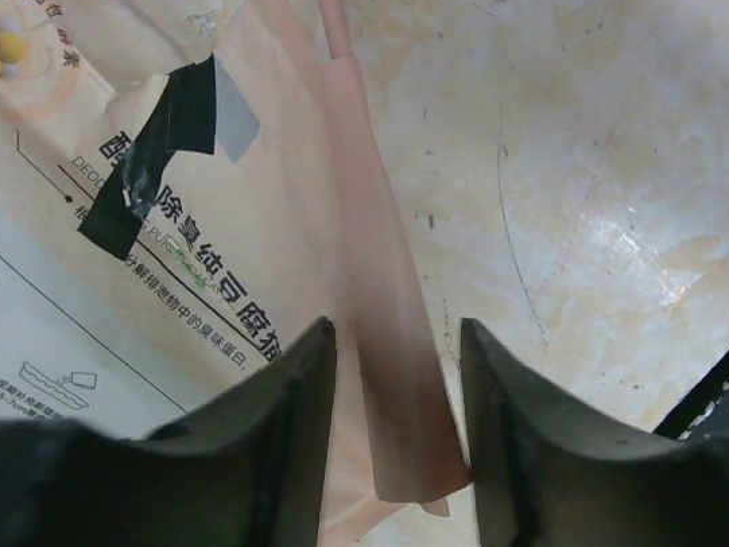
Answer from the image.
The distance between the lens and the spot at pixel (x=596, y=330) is 0.225 m.
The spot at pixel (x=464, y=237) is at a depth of 0.227 m.
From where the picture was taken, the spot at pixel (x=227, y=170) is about 0.183 m away.
